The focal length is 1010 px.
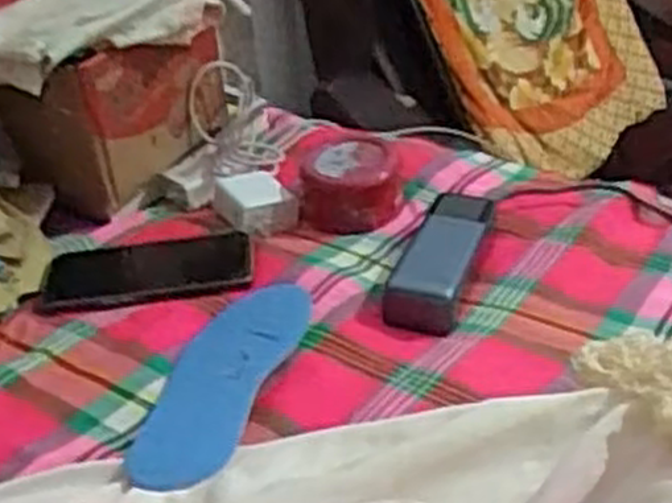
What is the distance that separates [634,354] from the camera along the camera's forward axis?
22.91 inches

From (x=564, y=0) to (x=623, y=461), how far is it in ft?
3.46

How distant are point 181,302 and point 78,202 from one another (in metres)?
0.21

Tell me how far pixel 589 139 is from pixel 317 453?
955 millimetres

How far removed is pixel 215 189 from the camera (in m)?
0.93

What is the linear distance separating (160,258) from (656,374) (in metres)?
0.48

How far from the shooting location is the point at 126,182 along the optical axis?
97.8 cm

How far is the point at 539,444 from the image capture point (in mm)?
551

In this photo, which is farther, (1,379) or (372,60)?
(372,60)

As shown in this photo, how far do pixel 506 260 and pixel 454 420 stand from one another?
10.49 inches

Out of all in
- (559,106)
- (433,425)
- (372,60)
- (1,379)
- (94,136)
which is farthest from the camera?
(559,106)

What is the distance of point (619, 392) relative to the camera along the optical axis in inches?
21.89

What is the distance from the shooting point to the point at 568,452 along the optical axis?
54.1cm

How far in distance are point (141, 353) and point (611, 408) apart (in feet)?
1.13

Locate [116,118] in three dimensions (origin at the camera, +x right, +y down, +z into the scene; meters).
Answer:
(-0.191, -0.118, 0.919)

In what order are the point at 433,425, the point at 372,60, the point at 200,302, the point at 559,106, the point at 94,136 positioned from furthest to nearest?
the point at 559,106
the point at 372,60
the point at 94,136
the point at 200,302
the point at 433,425

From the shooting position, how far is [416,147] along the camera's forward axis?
101.1cm

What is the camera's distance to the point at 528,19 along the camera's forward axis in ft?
4.69

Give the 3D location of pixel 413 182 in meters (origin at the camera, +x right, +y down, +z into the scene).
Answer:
(0.072, -0.063, 0.923)

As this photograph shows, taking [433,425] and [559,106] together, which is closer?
[433,425]

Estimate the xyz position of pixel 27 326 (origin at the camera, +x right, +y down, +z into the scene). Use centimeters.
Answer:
(-23.1, 5.7, 79.0)

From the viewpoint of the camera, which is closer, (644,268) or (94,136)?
(644,268)

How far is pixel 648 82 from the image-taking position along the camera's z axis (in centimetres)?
148.3
